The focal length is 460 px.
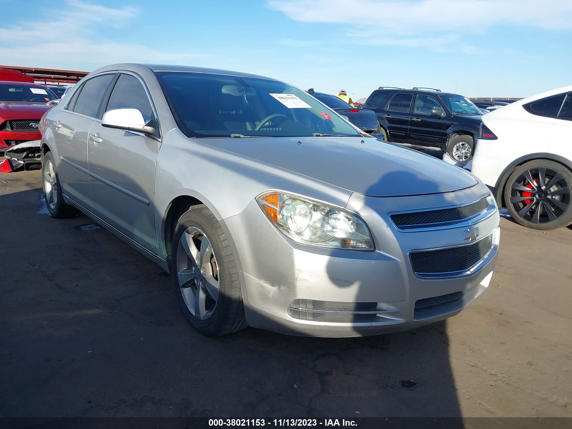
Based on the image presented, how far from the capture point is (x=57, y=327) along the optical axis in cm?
292

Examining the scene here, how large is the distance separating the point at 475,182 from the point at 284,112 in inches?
62.5

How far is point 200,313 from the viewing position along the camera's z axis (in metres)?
2.85

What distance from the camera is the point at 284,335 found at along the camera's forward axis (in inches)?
116

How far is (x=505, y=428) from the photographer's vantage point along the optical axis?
7.02 ft

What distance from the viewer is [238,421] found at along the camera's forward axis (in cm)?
215

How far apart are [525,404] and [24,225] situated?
4884 millimetres

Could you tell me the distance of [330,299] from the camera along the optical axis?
90.6 inches

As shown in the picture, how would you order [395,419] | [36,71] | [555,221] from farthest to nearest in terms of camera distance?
[36,71] > [555,221] > [395,419]

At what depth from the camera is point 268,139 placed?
3168 mm

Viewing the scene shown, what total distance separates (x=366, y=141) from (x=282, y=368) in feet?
6.11

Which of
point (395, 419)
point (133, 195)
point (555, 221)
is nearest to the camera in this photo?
point (395, 419)

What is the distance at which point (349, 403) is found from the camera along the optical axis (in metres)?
2.28

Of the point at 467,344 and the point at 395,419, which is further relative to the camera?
the point at 467,344

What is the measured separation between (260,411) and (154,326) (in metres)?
1.08

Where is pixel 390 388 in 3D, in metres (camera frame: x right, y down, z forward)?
(0.55, 0.90, 2.41)

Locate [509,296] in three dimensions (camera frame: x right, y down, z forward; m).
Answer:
(1.73, 0.63, 3.58)

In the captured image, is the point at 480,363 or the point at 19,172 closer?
the point at 480,363

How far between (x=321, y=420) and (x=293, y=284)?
0.64m

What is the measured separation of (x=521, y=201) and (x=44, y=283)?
520 cm

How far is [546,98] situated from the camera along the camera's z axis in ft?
18.0

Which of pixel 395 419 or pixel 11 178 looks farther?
pixel 11 178

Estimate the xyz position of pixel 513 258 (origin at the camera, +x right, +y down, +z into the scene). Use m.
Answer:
(2.17, 0.42, 4.43)
